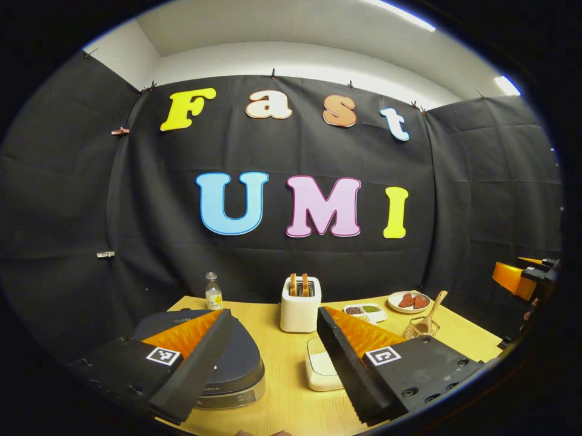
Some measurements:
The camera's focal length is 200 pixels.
- depth of the small bottle seen at (214, 292)
Give it in inches. Round it.
- 25 inches
- Is the divided seasoning dish seen at (366, 311) nearer to the point the photo was taken from than the white toaster seen at (300, 303)?
- No
- Depth to the point at (139, 292), please. Give it in inches. Round it.
- 27 inches
- what is distance of the point at (156, 298) to the camera
Give it in inches. Round it.
- 28 inches
- the point at (431, 166) vs the point at (240, 154), which is further away
- The point at (431, 166)
- Is the point at (283, 148) less than 15 inches away from where the picture was taken?
- No
- Find out if the point at (126, 138) is farther than 14 inches from the camera
- Yes
- Where along the depth axis is the point at (433, 227), counting from the camera? Give it in inches. Round it.
- 37 inches
